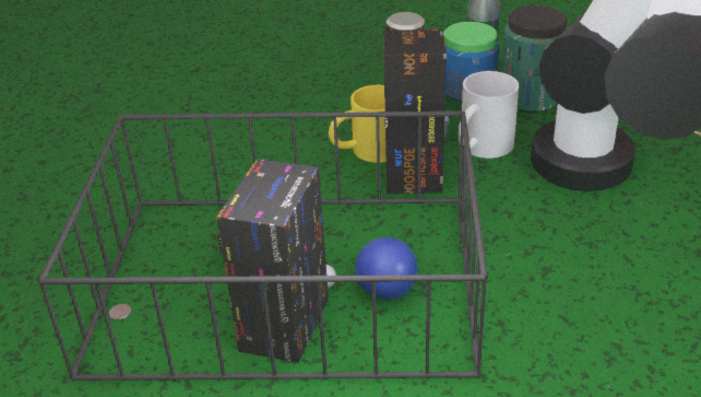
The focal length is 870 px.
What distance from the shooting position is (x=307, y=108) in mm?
1277

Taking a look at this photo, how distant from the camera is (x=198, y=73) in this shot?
1378mm

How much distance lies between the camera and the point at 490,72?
1.157 m

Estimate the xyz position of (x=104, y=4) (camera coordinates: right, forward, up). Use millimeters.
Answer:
(-448, 1609, 352)

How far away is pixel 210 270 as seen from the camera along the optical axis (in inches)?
39.01

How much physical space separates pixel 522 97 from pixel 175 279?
0.637 meters

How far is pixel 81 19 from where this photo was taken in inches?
61.45

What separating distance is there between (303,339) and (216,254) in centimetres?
19.3

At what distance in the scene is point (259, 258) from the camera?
2.627ft

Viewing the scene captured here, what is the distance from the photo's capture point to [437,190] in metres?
1.092

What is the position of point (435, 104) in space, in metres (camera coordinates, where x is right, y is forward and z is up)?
(0.099, 1.019, 0.110)

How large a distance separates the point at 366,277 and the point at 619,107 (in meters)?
0.276

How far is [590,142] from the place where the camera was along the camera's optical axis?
1.071 m

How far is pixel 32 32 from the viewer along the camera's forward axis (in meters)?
1.523

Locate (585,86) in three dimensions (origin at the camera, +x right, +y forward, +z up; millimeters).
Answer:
(275, 1010, 130)

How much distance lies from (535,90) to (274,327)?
569 millimetres

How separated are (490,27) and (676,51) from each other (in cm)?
55.3
